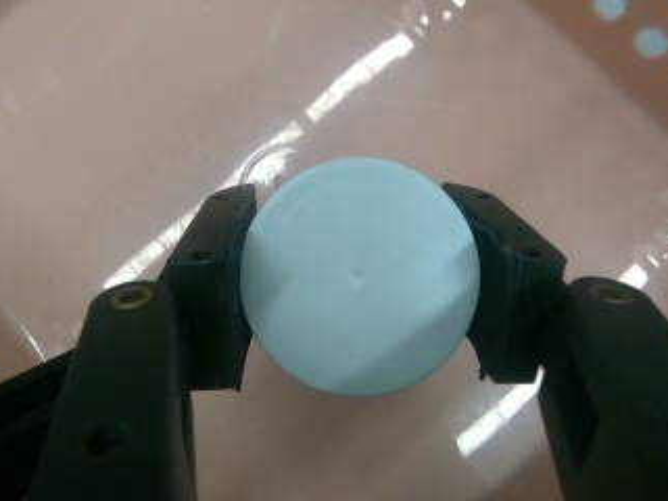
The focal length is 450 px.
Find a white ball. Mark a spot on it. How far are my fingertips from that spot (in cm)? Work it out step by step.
Where the fingertips would meet: at (344, 231), depth ≈ 10.8 cm
White ball: at (362, 266), depth ≈ 8.9 cm
Ahead = object depth - fingertip depth = 8.9 - 10.8 = -1.9 cm
Right of the fingertips ≈ 0.3 cm
Down from the fingertips ≈ 0.8 cm
Total distance = √(ahead² + right² + down²) = √((-1.9)² + 0.3² + 0.8²) = 2.1 cm
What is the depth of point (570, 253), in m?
0.137
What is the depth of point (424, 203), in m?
0.090
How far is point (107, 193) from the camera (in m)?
0.150
